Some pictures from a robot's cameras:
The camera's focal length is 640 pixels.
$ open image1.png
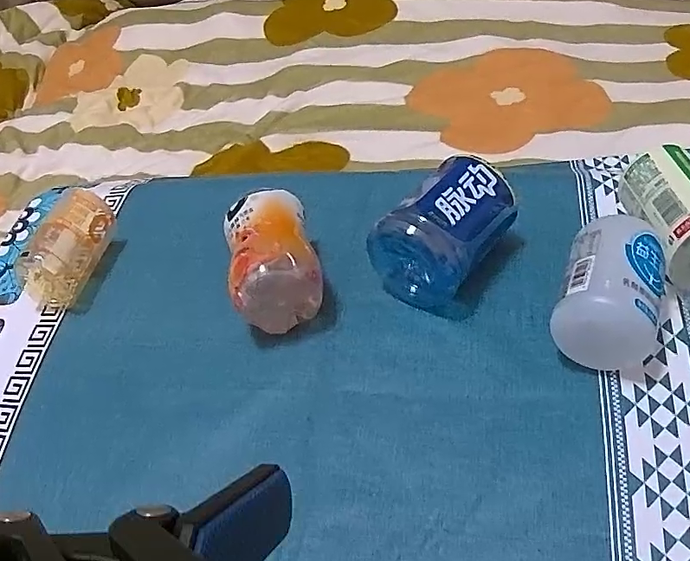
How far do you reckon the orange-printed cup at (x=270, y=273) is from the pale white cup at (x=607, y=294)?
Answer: About 19.2 centimetres
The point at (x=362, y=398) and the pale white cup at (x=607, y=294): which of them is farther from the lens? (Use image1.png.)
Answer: The point at (x=362, y=398)
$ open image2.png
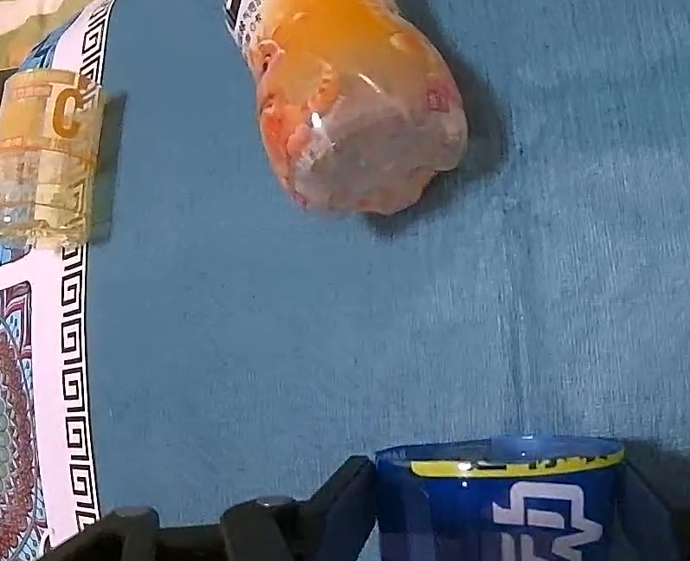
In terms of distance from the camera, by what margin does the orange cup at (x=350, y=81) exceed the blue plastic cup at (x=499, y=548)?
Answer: About 4.8 centimetres
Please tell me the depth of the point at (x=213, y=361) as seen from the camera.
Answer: About 26.0 centimetres
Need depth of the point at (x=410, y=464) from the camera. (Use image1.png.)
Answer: About 33.8 centimetres
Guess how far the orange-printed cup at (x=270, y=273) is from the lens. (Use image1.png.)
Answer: About 38.1 centimetres
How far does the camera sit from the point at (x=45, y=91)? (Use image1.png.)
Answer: About 126.4 centimetres
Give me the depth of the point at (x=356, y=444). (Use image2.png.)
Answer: About 21.7 centimetres
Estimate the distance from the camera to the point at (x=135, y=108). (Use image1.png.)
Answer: About 110.8 centimetres
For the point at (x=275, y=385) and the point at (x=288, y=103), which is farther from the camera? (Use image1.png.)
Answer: The point at (x=288, y=103)
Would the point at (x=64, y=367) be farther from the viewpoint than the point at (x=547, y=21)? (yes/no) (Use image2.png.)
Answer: Yes
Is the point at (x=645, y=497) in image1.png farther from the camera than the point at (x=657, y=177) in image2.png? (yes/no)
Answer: Yes
